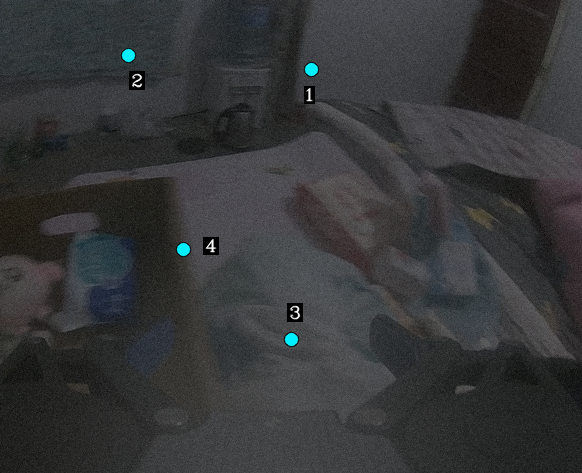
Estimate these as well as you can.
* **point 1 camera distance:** 191.0 centimetres.
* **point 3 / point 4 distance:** 12.7 centimetres.
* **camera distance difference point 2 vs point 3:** 108.2 centimetres.
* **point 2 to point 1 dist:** 109.2 centimetres.
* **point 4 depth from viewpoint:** 29.7 centimetres.
